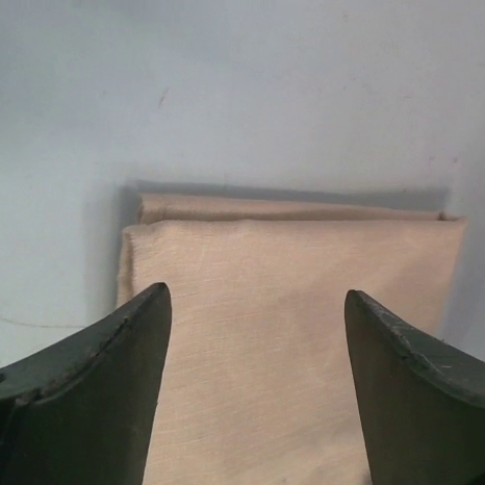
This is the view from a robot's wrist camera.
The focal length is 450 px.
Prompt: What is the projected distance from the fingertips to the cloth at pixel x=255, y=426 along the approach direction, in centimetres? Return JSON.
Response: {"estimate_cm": 1.0}

